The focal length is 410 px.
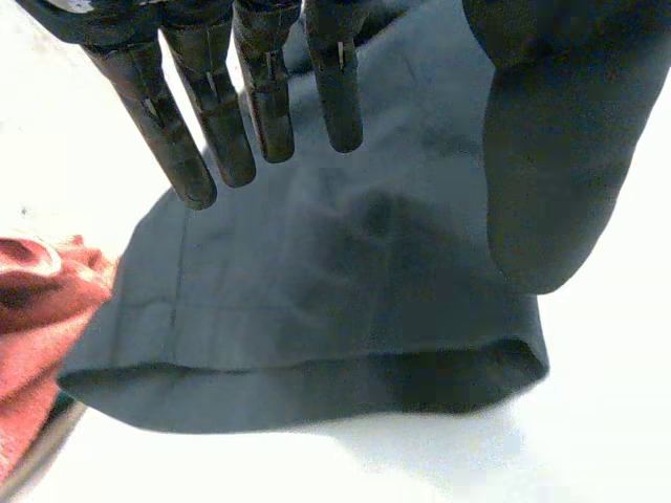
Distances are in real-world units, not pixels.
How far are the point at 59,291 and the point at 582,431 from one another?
0.326m

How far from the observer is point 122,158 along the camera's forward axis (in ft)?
2.223

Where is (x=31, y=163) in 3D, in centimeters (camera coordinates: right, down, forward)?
(-45.8, -13.7, 61.3)

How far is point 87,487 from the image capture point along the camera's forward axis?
218 millimetres

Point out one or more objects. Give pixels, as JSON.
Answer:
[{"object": "cloth", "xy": [315, 313]}]

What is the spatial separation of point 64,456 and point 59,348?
65mm

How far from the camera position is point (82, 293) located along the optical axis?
0.304 meters

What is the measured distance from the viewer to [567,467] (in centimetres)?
15.8

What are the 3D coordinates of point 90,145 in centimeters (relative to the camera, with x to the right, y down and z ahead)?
(-39.1, -17.5, 65.0)

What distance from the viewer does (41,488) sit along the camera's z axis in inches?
9.27

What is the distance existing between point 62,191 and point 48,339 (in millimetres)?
480

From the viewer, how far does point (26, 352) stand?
0.243 metres

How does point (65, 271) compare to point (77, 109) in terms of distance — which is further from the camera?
point (77, 109)

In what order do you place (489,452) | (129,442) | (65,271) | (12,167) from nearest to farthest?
(489,452), (129,442), (65,271), (12,167)

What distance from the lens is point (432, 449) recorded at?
17.8 cm

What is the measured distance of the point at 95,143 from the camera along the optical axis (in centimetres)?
65.3

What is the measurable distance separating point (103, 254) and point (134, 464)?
0.230 m

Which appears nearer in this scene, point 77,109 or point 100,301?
point 100,301
